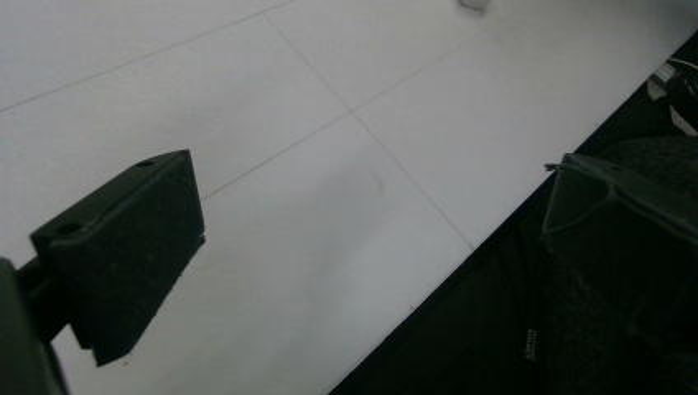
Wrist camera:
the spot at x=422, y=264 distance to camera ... 185 mm
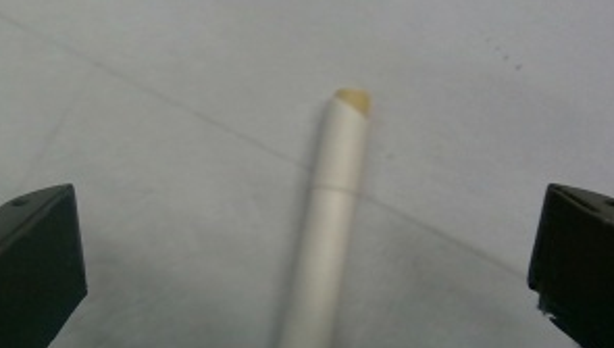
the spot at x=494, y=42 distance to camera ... 142 mm
